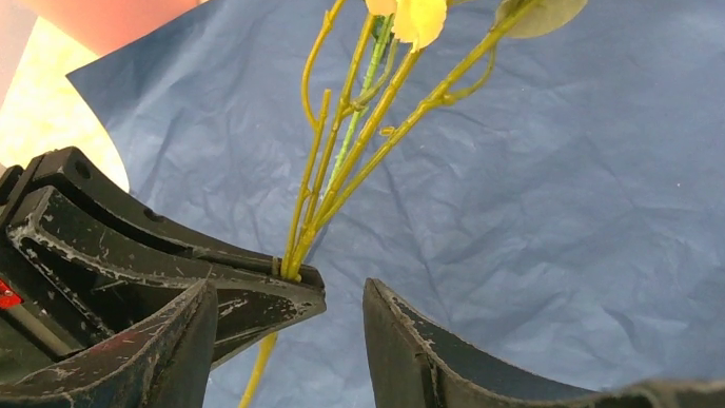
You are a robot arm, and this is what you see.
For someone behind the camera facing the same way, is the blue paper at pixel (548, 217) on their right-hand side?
yes
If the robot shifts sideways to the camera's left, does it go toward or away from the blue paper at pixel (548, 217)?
away from
